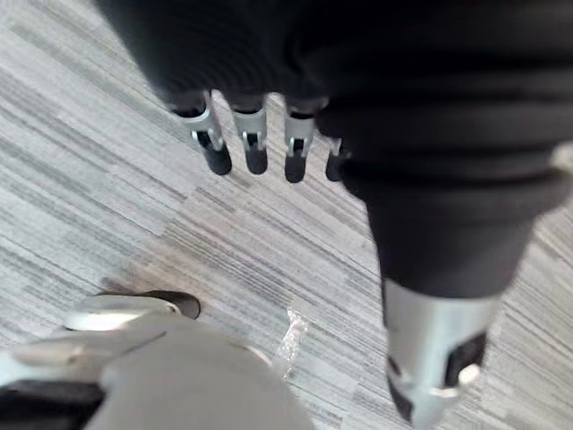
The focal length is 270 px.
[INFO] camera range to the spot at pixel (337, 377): 23 in
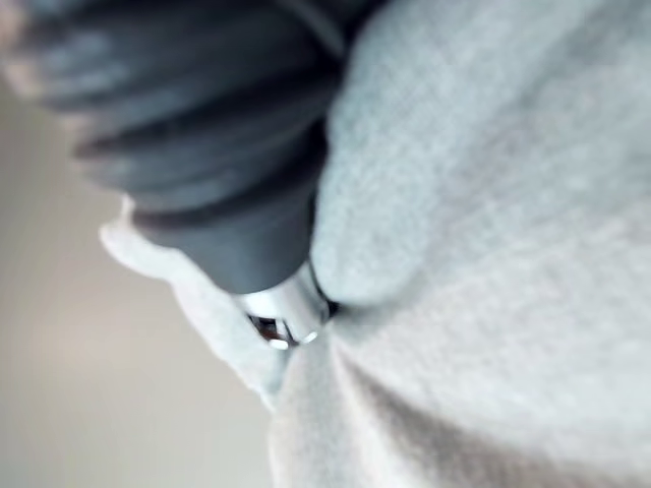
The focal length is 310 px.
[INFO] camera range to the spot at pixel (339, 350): 4 in
